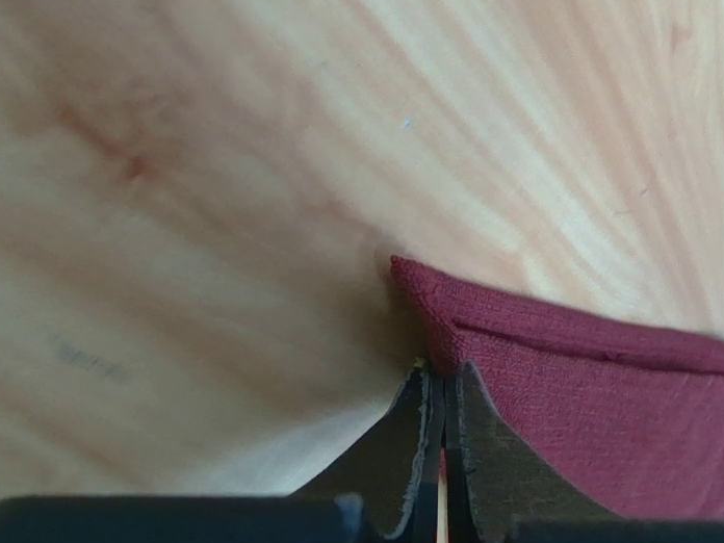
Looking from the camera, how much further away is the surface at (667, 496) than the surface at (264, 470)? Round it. about 12 centimeters
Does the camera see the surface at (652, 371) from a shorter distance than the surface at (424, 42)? no
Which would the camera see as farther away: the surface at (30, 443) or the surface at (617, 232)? the surface at (617, 232)
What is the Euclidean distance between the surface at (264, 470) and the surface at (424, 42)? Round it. about 9 centimeters
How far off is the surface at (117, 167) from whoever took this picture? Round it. about 10 centimeters
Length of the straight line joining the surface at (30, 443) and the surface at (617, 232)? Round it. about 15 centimeters
